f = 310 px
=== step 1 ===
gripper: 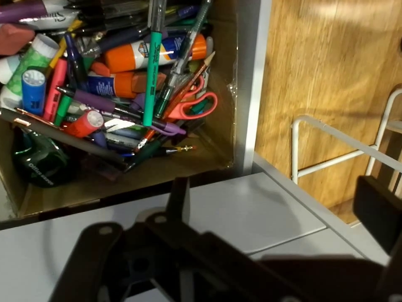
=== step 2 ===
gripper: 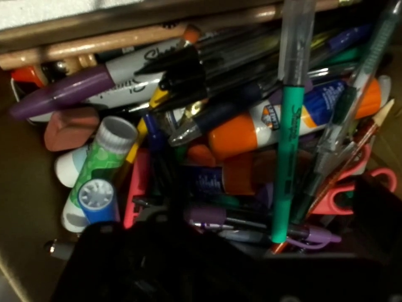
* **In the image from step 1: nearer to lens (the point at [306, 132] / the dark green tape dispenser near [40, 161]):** the dark green tape dispenser near [40, 161]
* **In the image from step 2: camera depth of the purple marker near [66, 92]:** 15.3 cm
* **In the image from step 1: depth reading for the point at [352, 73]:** 99.1 cm
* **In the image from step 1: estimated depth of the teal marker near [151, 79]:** 30.9 cm
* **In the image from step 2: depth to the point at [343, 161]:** 19.2 cm
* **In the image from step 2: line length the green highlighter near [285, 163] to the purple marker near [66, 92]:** 12.0 cm
